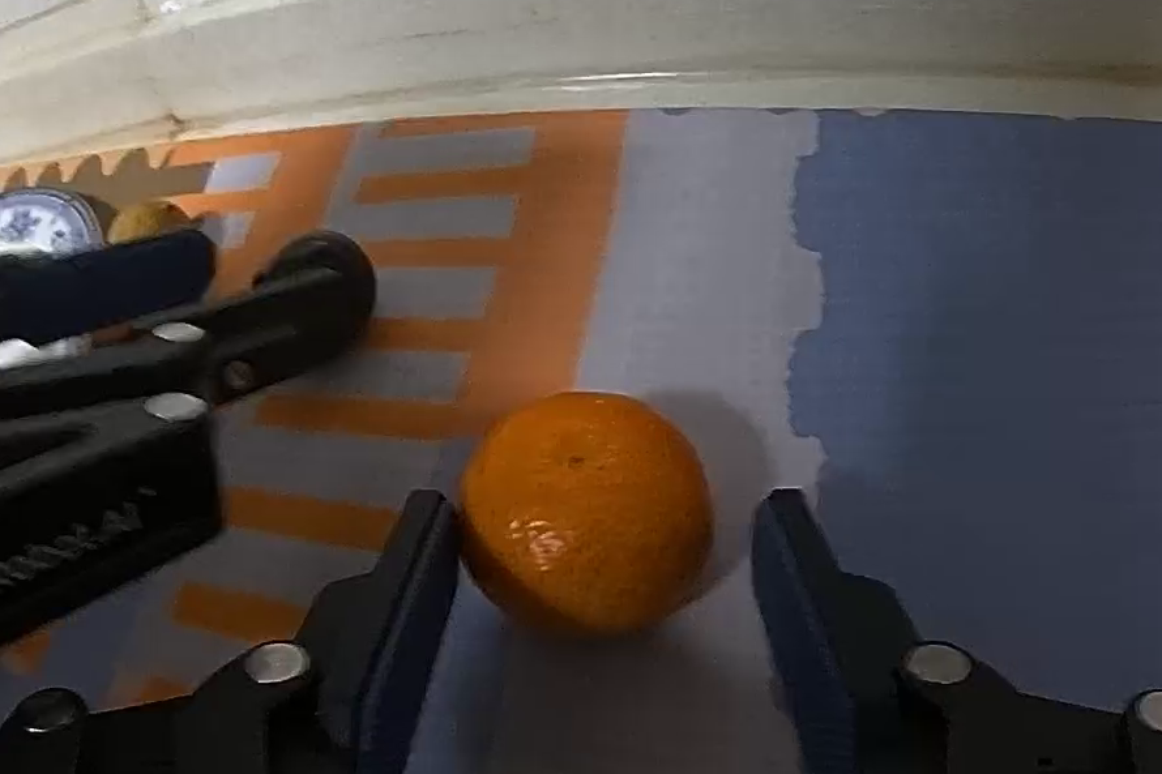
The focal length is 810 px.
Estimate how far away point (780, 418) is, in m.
0.152
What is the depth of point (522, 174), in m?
0.210
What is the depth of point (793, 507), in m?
0.110
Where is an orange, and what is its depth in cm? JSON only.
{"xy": [581, 494], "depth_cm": 11.0}
